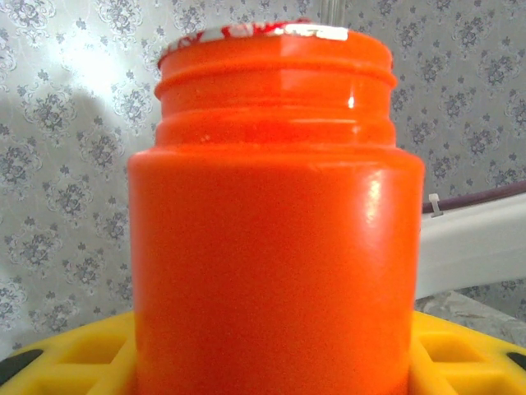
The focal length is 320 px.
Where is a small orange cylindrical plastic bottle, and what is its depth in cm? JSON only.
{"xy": [276, 193], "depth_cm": 4.6}
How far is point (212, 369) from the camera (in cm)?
5.0
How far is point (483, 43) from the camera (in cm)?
58.2
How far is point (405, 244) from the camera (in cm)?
5.4
